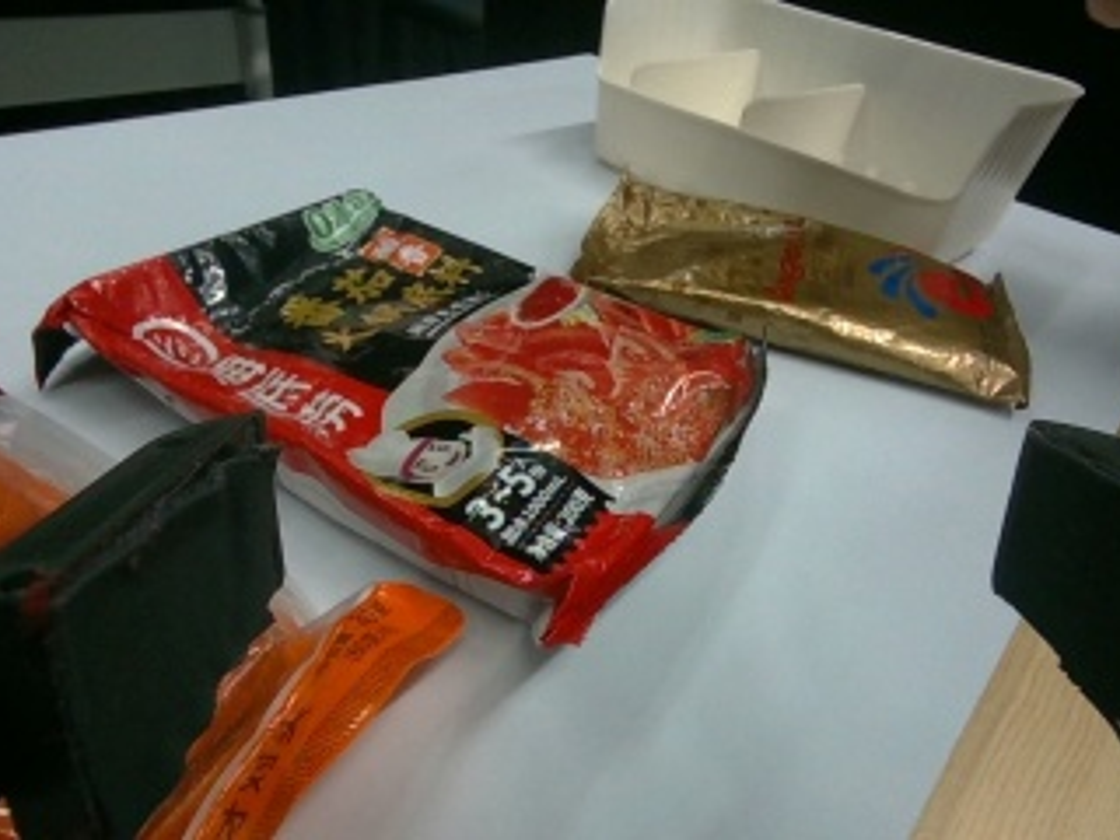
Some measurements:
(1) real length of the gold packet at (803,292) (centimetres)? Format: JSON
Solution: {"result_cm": 19.0}
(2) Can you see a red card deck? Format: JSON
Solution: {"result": false}
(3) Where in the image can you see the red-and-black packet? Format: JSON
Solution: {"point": [421, 383]}
